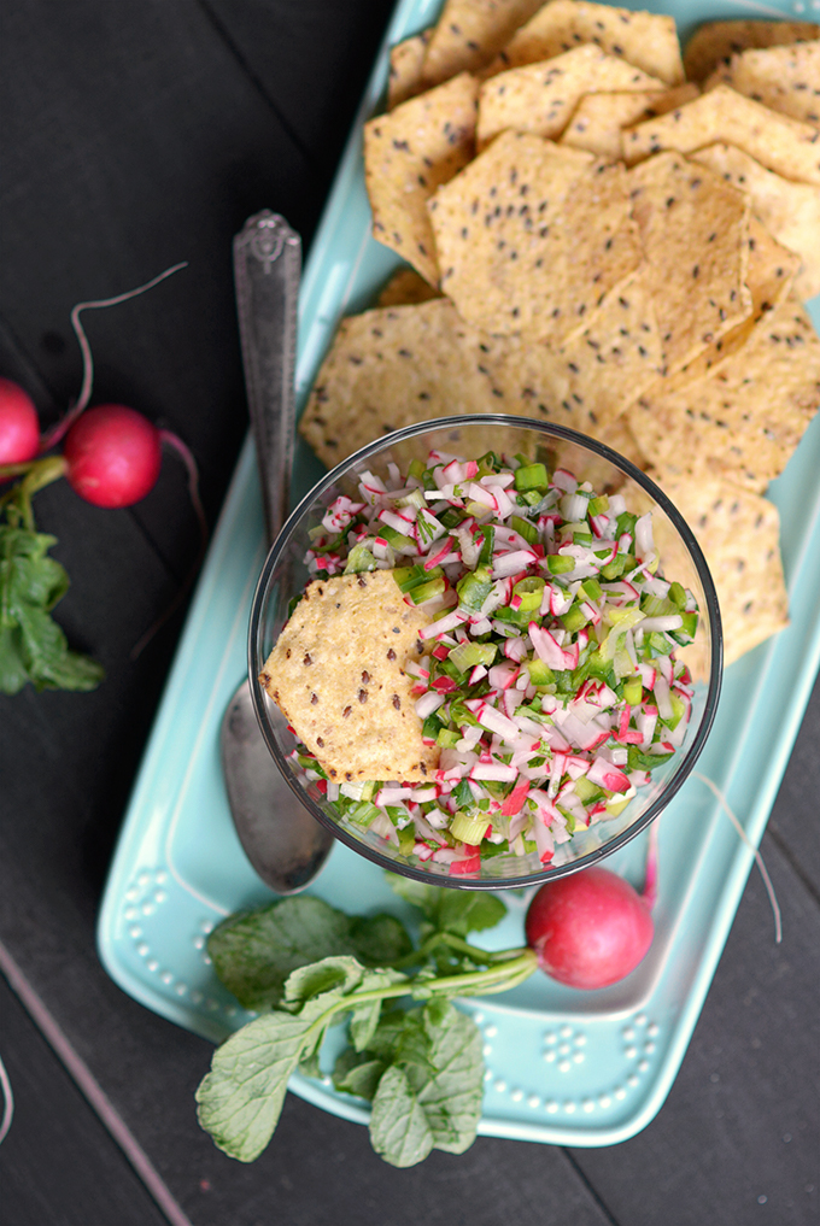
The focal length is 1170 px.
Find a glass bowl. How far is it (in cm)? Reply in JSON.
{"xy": [602, 481], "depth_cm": 25.2}
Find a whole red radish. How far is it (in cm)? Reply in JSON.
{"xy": [589, 928], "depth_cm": 26.9}
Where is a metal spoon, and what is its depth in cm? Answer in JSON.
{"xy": [270, 421], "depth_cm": 26.8}
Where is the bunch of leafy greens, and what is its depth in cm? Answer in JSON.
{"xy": [375, 1009], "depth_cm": 26.5}
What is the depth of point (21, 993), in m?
0.299
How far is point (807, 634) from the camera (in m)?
0.275
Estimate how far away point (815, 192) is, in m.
0.262
